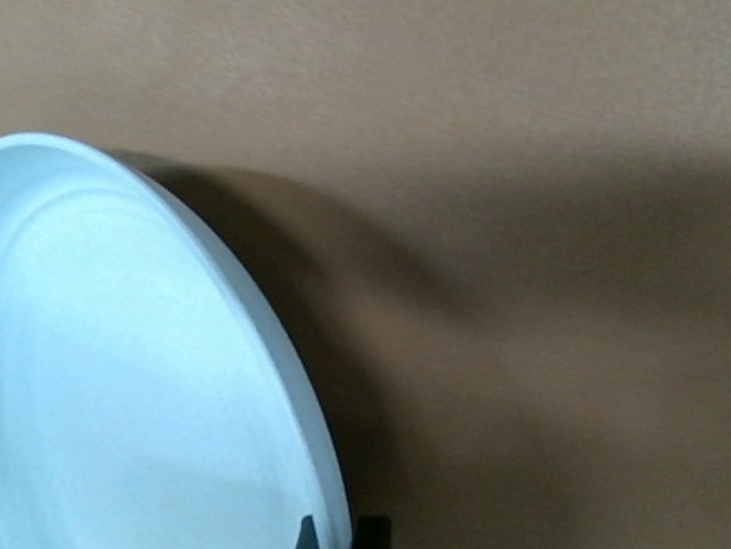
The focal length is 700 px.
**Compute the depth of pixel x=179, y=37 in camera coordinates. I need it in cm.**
19.2

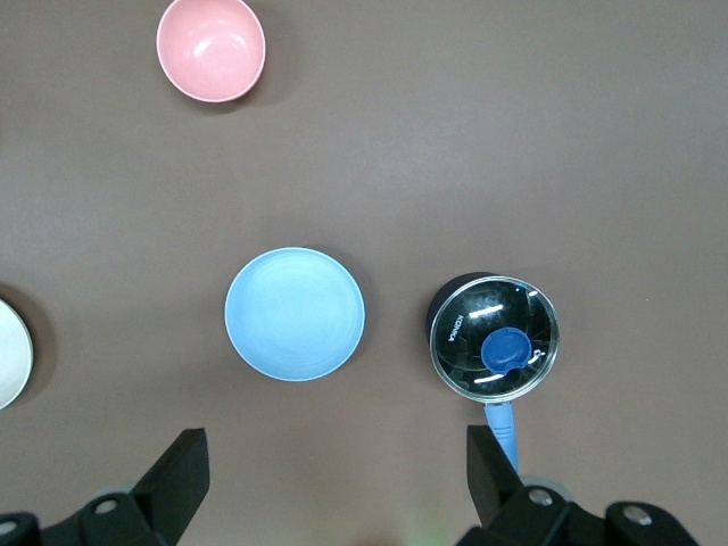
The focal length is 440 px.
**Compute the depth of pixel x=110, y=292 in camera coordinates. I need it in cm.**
65.1

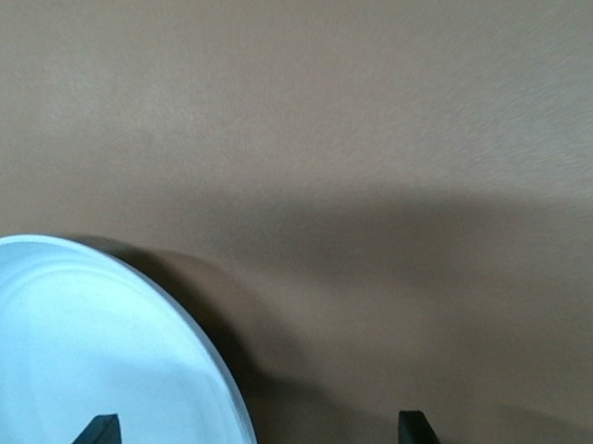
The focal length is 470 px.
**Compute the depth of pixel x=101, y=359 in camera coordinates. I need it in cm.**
22.2

